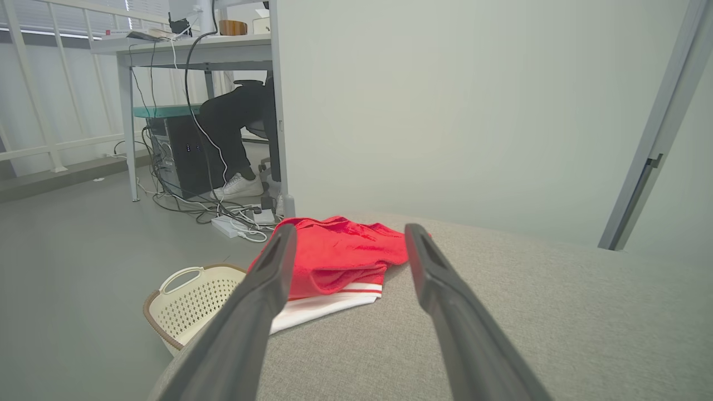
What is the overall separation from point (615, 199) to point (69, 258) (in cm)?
192.2

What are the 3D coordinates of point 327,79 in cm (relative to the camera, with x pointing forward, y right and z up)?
(82.1, -8.6, 40.5)

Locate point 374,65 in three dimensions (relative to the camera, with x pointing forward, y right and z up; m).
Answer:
(0.763, 0.051, 0.414)

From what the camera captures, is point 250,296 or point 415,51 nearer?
point 250,296

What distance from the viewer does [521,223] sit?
2.550ft

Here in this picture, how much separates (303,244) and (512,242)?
0.36 m

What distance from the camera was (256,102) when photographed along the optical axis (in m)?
1.63

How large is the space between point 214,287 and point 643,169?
1.15m

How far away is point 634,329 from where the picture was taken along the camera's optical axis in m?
0.28

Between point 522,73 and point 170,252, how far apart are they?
1.37 m

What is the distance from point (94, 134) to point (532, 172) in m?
2.95

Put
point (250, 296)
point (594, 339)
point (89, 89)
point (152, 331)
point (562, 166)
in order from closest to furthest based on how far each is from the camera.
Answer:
point (250, 296), point (594, 339), point (562, 166), point (152, 331), point (89, 89)

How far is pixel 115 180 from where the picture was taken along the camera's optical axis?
1959 millimetres

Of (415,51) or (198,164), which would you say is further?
(198,164)

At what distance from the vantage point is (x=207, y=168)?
1.68 metres

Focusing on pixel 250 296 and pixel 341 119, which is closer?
pixel 250 296

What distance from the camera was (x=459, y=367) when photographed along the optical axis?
61 mm

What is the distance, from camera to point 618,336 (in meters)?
0.27

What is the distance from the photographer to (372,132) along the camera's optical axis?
0.84m

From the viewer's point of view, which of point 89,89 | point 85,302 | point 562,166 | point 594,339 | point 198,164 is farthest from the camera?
point 89,89

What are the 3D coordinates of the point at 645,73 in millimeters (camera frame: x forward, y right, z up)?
(563, 638, 310)

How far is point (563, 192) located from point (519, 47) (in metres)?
0.39

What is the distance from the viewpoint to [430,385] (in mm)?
236
